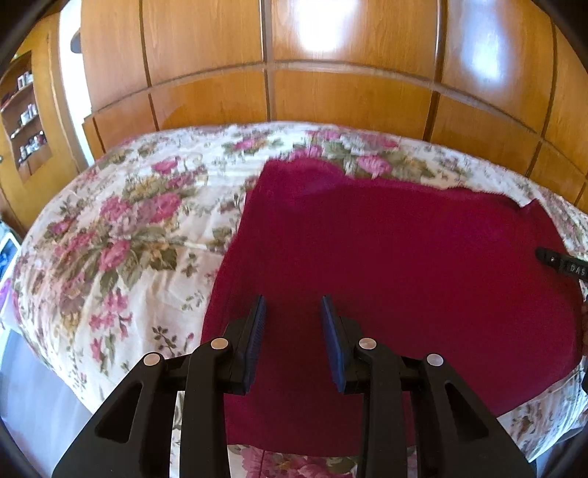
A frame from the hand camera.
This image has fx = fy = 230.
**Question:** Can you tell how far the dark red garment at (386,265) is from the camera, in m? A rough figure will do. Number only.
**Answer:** 0.15

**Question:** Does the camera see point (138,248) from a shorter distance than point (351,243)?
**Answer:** nope

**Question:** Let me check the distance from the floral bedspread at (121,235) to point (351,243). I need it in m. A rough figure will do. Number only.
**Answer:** 0.25

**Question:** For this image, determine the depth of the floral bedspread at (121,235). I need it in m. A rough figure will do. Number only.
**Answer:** 0.22

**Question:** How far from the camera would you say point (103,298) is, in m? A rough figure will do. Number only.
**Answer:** 0.15

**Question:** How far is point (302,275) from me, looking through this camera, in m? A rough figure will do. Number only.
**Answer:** 0.15

